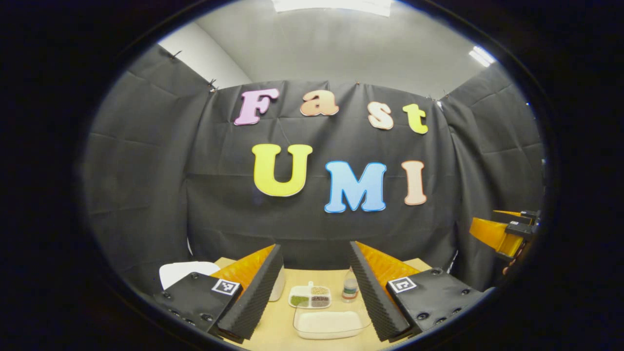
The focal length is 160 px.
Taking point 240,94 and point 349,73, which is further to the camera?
point 349,73

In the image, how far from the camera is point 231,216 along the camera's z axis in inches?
32.88

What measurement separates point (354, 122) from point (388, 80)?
199.9 cm

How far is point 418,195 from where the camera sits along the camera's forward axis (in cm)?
82.6

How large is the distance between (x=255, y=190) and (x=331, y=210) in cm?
46.3

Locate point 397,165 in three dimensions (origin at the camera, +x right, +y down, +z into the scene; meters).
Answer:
(0.534, -0.089, 0.875)

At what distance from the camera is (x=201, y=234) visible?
0.795 meters

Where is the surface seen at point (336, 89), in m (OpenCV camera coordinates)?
(0.166, -0.711, 0.934)

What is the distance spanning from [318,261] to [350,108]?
3.698 ft

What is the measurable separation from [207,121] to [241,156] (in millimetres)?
477

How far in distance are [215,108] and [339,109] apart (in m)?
0.930

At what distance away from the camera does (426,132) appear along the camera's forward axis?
2.829 ft

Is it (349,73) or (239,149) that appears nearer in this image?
(239,149)

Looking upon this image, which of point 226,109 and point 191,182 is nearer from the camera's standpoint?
point 191,182

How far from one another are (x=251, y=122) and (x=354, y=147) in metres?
0.702

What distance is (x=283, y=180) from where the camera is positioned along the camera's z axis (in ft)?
2.928

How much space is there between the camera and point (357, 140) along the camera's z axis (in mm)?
897

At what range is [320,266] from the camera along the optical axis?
0.826 meters

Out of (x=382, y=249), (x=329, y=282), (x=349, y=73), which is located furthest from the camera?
(x=349, y=73)

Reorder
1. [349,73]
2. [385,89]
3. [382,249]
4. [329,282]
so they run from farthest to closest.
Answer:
[349,73] → [385,89] → [382,249] → [329,282]

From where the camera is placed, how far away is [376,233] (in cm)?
82.8

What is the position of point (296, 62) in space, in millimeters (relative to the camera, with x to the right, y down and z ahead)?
(-275, -2151, 1884)

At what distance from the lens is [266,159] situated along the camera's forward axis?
88.7 centimetres
